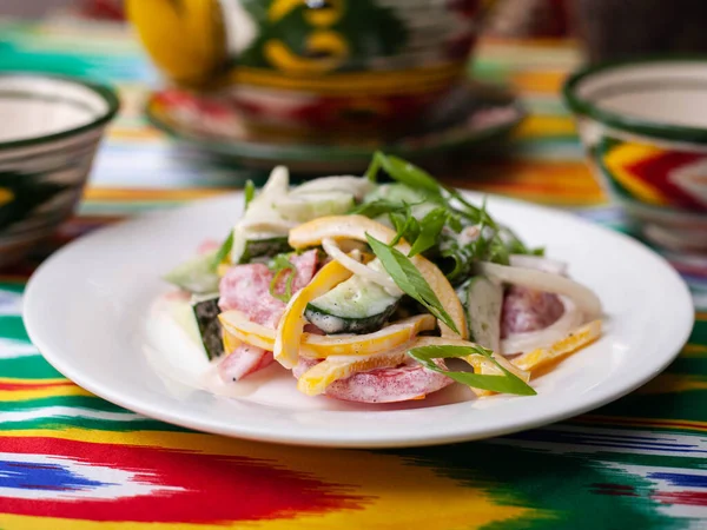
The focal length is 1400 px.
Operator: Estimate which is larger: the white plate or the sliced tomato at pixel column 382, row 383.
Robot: white plate
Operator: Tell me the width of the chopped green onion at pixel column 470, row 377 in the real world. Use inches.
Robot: 0.5
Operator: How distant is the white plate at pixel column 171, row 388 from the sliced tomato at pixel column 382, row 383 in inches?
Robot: 2.7
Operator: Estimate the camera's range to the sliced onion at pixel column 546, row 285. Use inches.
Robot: 19.7
